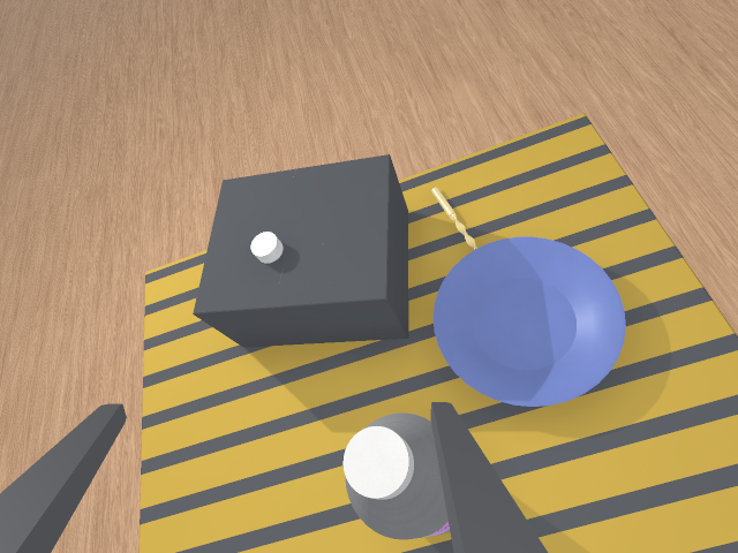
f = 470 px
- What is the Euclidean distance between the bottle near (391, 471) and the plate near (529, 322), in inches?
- Around 9.5 in.
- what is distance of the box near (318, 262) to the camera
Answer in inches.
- About 15.1 in.
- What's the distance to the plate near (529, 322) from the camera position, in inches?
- The depth is 15.9 in.
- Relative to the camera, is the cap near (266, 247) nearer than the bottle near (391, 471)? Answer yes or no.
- no
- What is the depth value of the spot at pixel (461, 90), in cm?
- Approximately 184.0 cm.
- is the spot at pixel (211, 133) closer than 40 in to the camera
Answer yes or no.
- no
